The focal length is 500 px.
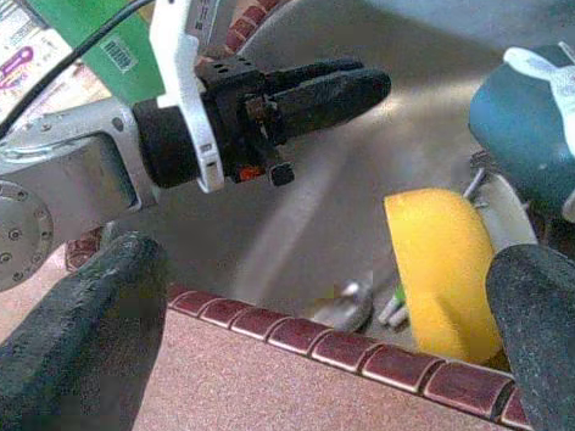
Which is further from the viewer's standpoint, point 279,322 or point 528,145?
point 528,145

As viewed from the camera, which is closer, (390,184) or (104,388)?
(104,388)

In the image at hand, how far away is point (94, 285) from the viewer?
0.075m

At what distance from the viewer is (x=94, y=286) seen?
7.5cm

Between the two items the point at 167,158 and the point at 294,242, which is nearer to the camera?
the point at 167,158

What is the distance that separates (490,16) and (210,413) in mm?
355

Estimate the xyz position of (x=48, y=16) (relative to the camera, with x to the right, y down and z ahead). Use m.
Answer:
(-0.172, -0.143, 0.357)

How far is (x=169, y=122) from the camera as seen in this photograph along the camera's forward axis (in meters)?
0.237

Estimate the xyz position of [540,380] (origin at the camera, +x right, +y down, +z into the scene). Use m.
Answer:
(0.042, 0.028, 0.080)

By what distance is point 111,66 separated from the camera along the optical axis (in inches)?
14.97

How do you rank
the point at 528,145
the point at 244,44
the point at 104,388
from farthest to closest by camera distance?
the point at 244,44
the point at 528,145
the point at 104,388

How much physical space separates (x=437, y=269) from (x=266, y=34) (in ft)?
0.935

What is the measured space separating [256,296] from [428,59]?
254 millimetres

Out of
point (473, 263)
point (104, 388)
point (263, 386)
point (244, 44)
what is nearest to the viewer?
point (104, 388)

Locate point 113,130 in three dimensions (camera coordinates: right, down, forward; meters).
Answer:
(-0.081, -0.039, 0.229)

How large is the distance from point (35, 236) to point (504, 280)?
0.200 meters

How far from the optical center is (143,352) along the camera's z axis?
8.3 centimetres

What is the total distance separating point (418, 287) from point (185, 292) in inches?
4.35

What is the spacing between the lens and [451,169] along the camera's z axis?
1.315 ft

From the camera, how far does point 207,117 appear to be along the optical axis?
0.238 meters

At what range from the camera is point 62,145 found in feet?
0.727

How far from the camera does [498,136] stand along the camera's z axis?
12.28 inches

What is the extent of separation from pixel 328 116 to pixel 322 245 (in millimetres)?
170
